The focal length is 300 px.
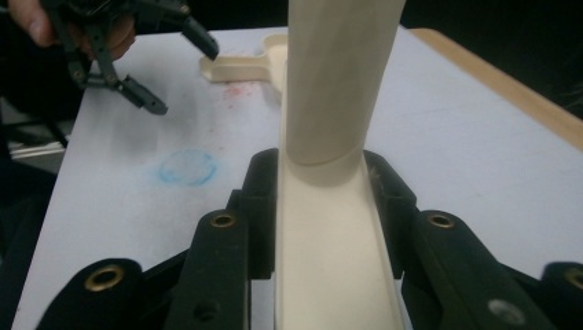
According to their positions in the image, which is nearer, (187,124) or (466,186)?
(466,186)

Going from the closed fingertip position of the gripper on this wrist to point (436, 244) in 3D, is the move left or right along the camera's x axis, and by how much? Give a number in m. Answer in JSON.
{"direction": "right", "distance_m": 0.022}

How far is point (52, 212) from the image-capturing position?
0.224 m

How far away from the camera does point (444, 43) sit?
1.717ft

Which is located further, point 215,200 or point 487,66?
point 487,66

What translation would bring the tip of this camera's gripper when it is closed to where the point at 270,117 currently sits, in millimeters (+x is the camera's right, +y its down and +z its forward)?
(-31, -57, 210)

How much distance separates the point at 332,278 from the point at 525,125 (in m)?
0.381

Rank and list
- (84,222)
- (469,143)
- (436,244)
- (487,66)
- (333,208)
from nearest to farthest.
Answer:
(436,244) → (333,208) → (84,222) → (469,143) → (487,66)

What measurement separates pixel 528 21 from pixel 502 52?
0.438 ft

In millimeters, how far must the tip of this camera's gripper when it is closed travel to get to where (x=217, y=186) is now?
155

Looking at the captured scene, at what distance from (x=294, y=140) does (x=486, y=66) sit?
51.4cm

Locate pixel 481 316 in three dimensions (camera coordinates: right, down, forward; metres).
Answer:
(0.030, 0.024, 0.047)

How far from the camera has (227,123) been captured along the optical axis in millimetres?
311

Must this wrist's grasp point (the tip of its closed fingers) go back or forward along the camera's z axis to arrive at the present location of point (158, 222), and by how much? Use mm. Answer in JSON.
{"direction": "forward", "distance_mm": 111}

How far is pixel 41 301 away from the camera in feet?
0.590

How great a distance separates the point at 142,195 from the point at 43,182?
17.4 cm

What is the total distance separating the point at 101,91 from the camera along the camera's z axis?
34.0 cm

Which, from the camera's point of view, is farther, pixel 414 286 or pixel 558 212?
pixel 558 212

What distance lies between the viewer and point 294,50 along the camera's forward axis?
7.1 cm

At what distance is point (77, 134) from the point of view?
0.944 feet

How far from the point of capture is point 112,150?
274 mm

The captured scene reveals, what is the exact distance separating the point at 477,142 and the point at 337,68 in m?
0.308

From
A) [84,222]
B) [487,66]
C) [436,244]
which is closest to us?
[436,244]

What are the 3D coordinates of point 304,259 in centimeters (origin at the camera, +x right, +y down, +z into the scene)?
(0.3, 2.3, 7.4)

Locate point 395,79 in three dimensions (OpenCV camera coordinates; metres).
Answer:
(0.140, -0.115, 0.401)

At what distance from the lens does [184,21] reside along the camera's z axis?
0.271m

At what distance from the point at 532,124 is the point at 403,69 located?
0.554 feet
